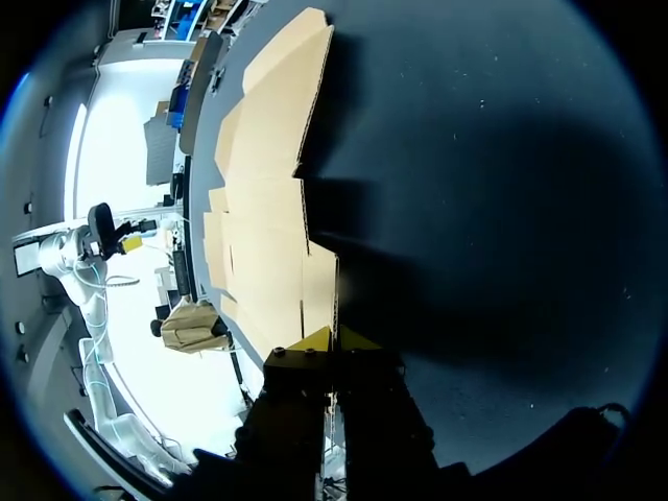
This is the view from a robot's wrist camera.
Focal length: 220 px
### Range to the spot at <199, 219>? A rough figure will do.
49 cm.

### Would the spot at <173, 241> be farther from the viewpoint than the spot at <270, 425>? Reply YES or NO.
YES.

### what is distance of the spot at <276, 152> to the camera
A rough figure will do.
17 cm.

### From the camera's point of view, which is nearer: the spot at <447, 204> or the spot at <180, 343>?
The spot at <447, 204>.

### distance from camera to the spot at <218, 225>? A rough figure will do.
32 cm.

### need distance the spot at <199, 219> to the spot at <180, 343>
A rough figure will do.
213 cm.

